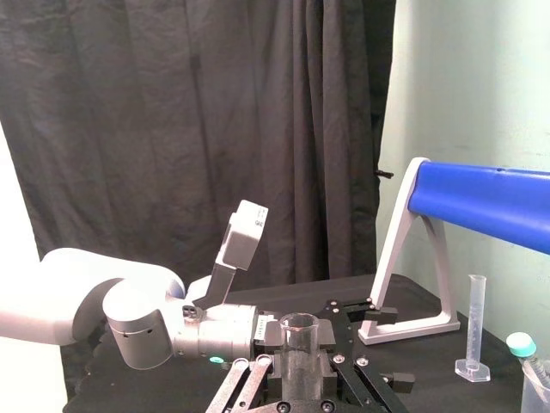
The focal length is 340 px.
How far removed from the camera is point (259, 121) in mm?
1115

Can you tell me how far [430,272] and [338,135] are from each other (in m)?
0.570

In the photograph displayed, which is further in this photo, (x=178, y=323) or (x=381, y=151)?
(x=381, y=151)

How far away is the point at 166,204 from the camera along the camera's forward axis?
117.2 centimetres

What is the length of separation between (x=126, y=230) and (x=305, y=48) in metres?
0.845

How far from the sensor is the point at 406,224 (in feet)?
1.573

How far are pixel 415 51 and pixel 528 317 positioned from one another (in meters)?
0.824

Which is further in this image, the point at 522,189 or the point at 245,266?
the point at 522,189

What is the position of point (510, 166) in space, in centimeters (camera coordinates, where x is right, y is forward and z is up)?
(52.9, 76.6, 10.4)

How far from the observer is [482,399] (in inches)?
15.52

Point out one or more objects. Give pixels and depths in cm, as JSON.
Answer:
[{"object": "test tube", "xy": [296, 348], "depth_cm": 14.5}]

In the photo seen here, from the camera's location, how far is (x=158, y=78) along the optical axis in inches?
42.88

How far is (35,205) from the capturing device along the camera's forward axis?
1.176 m

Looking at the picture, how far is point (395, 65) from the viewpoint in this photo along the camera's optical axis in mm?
1192

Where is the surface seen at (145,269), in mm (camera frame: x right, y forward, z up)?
(-150, 383, -65)

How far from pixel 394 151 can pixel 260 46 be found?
1.965 feet

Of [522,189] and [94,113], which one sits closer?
[522,189]

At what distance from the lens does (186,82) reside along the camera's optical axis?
42.88 inches
